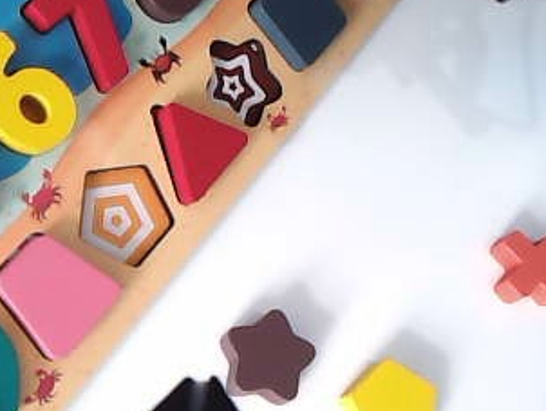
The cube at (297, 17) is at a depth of 335 millimetres.
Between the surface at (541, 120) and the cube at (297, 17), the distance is 130 millimetres.
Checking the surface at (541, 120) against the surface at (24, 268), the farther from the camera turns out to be the surface at (541, 120).
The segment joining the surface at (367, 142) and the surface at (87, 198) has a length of 125 millimetres.
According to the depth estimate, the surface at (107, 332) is 277 millimetres from the camera.
